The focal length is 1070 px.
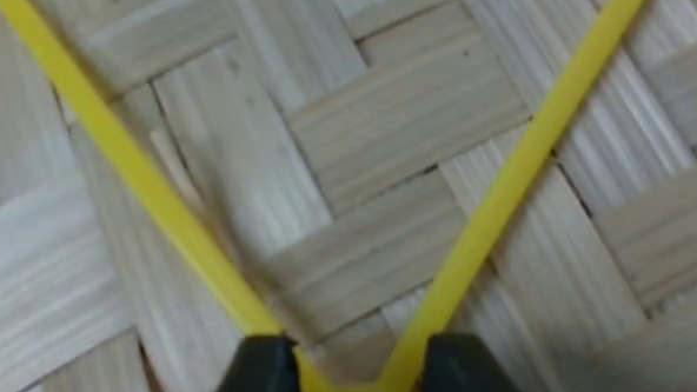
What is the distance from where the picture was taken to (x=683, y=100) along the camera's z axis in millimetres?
134

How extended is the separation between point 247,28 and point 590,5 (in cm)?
4.7

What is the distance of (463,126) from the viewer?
0.430ft

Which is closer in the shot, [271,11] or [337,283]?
[337,283]

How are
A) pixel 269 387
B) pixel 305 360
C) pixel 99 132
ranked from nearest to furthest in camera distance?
pixel 269 387, pixel 305 360, pixel 99 132

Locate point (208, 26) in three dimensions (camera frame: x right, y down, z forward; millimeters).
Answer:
(-20, -24, 151)

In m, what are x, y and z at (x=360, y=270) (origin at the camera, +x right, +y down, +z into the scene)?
(0.001, 0.009, 0.126)

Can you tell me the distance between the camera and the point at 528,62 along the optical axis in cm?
14.2

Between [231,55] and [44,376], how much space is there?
50 millimetres

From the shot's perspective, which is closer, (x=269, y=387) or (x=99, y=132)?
(x=269, y=387)

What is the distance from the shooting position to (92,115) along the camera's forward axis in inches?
5.84

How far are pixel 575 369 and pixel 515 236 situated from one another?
0.02m

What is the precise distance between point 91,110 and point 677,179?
7.9 centimetres

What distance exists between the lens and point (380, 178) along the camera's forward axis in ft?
0.42

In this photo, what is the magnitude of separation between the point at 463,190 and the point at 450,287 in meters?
0.01

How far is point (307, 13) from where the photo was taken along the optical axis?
0.15m

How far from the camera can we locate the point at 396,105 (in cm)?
13.6

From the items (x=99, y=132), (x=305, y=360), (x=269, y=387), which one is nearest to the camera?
(x=269, y=387)

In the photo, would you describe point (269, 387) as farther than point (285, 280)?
No

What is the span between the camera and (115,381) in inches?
5.27

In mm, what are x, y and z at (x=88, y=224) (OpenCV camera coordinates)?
(-35, 4, 143)

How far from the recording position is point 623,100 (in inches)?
5.22

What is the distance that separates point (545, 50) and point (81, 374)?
73mm
